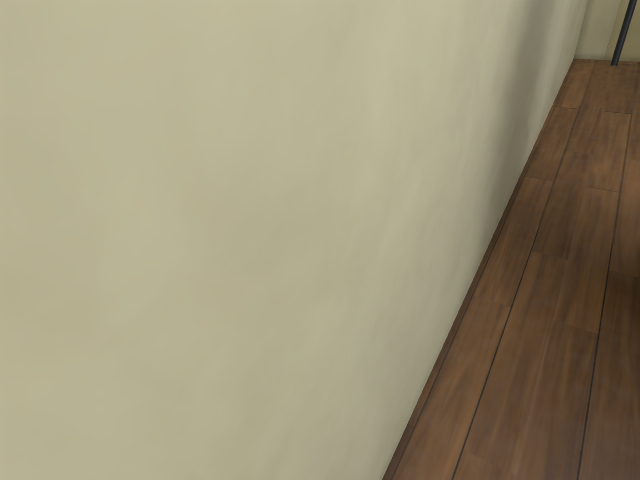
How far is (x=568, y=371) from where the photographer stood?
114.6 cm

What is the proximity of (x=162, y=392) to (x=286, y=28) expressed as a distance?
267mm

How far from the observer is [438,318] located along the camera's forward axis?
1.08 m

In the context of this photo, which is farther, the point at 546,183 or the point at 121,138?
the point at 546,183

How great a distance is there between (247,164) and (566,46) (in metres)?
2.55

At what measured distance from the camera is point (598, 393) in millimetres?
1090

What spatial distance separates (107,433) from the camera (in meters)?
0.26

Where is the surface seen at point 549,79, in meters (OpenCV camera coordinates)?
(1.045, -0.731, 1.924)

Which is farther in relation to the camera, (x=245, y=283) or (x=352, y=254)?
(x=352, y=254)

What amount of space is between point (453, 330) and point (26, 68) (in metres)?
1.29

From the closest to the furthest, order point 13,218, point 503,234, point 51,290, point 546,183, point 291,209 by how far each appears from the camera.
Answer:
1. point 13,218
2. point 51,290
3. point 291,209
4. point 503,234
5. point 546,183

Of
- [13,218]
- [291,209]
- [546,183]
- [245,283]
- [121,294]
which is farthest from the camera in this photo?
[546,183]

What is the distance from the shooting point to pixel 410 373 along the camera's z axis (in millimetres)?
961

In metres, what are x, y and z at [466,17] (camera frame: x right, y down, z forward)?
(0.225, -0.341, 0.648)

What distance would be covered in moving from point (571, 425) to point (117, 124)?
120.8cm

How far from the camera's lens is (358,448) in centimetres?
74.6

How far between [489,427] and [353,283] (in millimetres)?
770

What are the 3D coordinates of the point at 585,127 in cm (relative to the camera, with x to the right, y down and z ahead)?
(136.3, -57.8, 217.0)

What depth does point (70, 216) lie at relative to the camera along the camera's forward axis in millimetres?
202

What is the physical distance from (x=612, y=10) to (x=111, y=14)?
343.2cm

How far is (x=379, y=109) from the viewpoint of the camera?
1.529 ft

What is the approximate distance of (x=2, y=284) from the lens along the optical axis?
0.18 metres

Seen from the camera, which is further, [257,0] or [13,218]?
[257,0]
